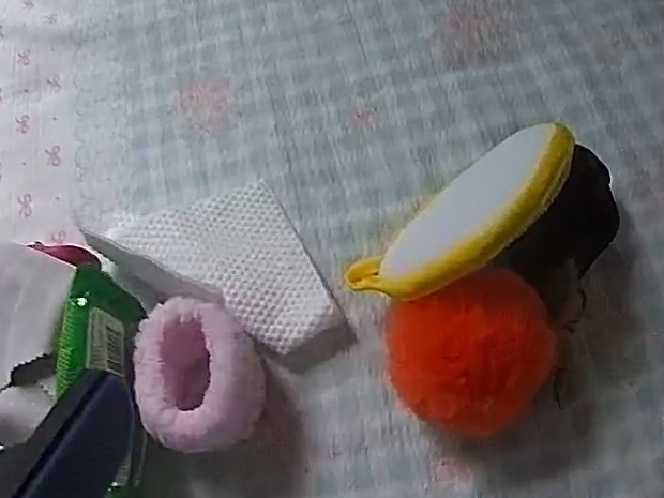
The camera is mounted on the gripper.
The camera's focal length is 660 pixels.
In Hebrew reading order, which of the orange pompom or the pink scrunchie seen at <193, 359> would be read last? The pink scrunchie.
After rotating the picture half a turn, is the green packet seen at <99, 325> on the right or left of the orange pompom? Right.
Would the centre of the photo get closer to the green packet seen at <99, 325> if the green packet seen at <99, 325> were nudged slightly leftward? No.
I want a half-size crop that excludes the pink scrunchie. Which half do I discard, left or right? Left.
